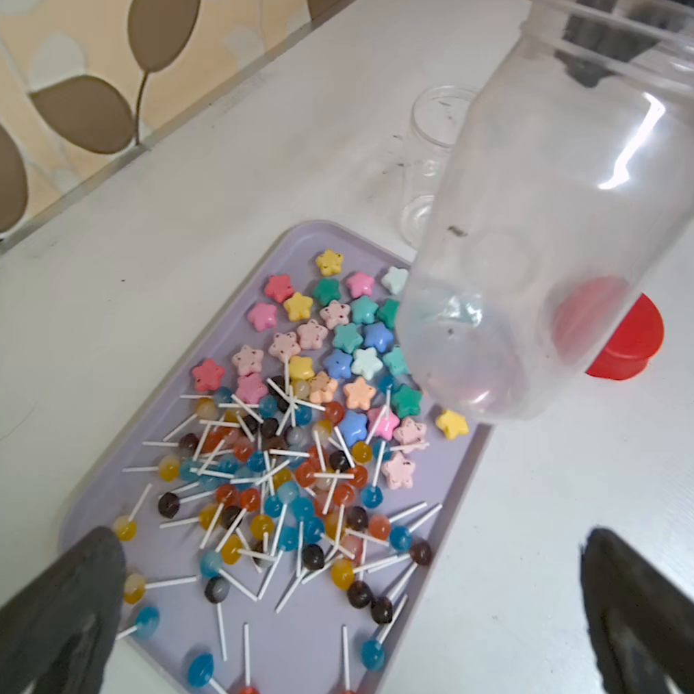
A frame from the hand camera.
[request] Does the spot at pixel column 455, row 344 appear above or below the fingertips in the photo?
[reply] above
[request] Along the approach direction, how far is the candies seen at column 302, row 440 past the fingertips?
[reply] 188 millimetres
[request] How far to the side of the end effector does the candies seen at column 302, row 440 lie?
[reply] 37 millimetres left
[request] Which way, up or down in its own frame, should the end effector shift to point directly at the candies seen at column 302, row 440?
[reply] down
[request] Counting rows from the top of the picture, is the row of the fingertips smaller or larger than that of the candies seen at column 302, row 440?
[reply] larger
